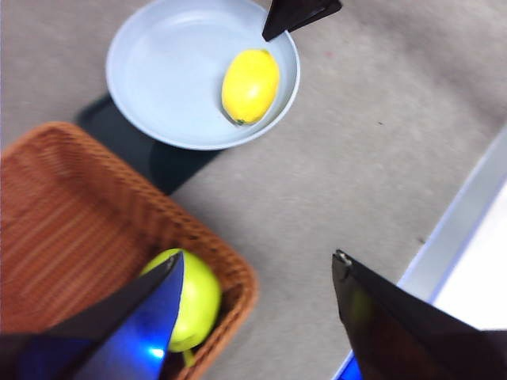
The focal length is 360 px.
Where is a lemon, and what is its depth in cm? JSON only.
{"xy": [252, 75], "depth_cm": 42.9}
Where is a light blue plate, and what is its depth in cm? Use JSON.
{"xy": [171, 53], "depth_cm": 49.9}
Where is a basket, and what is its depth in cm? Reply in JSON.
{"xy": [85, 222], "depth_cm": 39.5}
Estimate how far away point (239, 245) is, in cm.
40.0
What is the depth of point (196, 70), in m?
0.494
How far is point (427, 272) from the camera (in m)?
0.394
